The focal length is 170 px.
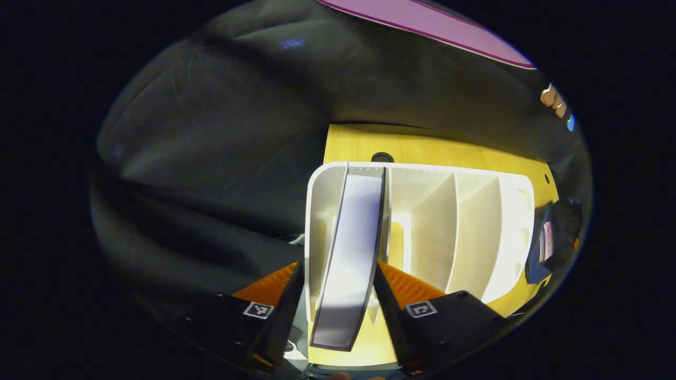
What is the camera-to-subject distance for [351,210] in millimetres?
134

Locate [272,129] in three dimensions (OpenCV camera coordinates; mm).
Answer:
(-134, -146, 309)

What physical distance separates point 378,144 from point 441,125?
0.168m

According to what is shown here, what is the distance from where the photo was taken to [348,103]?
267mm

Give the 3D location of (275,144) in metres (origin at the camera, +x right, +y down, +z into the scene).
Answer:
(-0.141, -0.122, 0.353)

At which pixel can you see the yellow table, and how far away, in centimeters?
(423, 150), 38.2 centimeters

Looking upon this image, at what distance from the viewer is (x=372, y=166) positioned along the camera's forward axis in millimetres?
163

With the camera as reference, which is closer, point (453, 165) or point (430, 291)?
point (430, 291)

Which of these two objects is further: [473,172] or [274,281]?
[473,172]

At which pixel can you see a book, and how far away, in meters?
(350, 263), 0.113 meters

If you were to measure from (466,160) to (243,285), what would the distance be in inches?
30.80

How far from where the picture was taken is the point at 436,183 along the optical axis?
185 millimetres

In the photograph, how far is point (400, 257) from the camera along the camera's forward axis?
0.975 feet

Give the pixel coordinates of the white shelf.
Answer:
[475, 231]

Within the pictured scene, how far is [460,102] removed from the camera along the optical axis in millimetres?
201

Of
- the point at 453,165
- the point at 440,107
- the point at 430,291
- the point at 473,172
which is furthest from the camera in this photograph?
the point at 453,165

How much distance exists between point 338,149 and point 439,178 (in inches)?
10.77

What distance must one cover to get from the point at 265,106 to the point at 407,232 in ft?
1.253

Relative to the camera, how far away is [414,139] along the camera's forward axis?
394mm

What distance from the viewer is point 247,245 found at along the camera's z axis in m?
0.468
